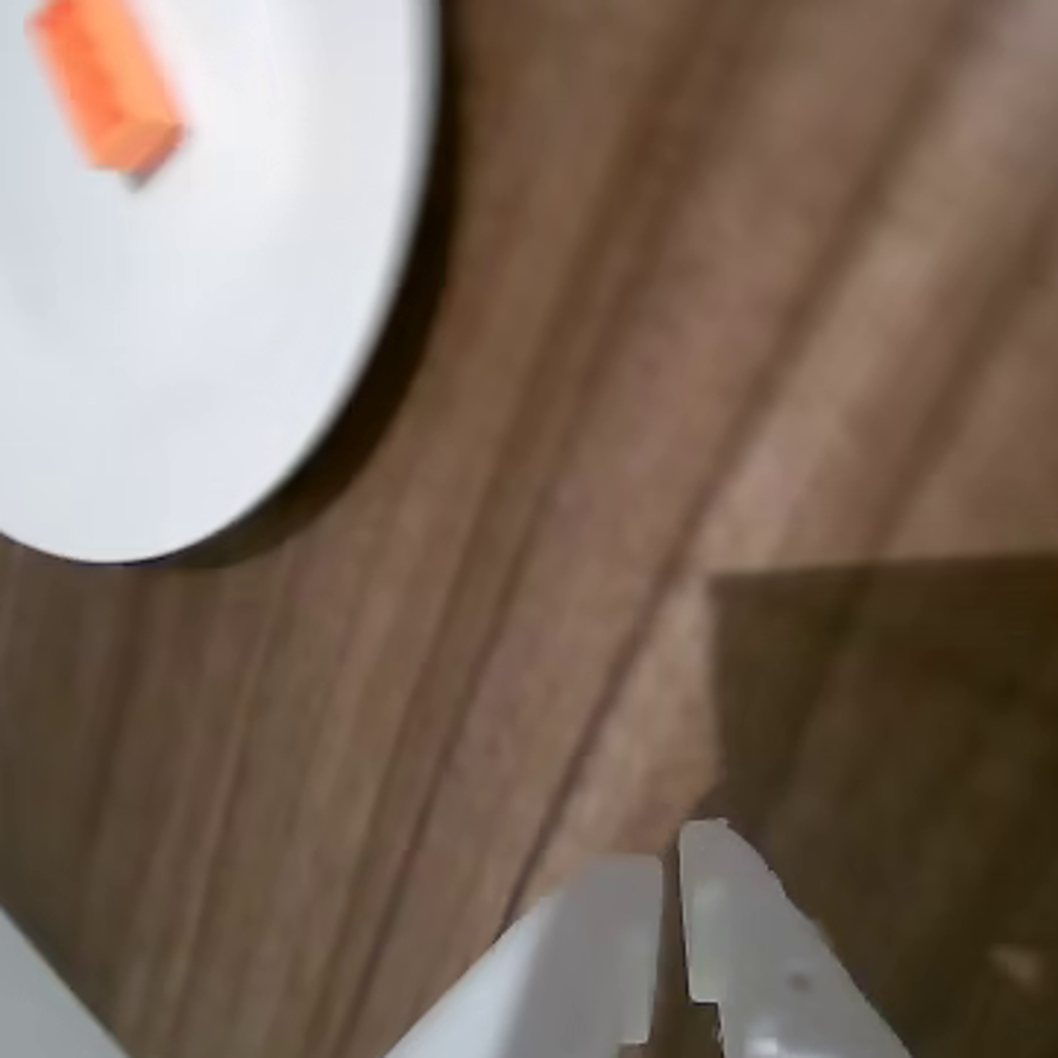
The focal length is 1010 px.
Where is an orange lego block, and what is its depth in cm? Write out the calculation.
Position in the image: (109, 83)
Edge pixels: (60, 96), (151, 54)
Span in the image = √((151 - 60)² + (96 - 54)²) = 100 px
Actual span ≈ 1.9 cm
Depth = focal length × actual span / span in the image = 1010 × 1.9 / 100 = 19.2 cm
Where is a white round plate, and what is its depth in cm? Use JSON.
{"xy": [109, 356], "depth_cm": 22.3}
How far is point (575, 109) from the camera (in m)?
0.164
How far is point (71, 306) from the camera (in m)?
0.231
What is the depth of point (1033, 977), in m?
0.144
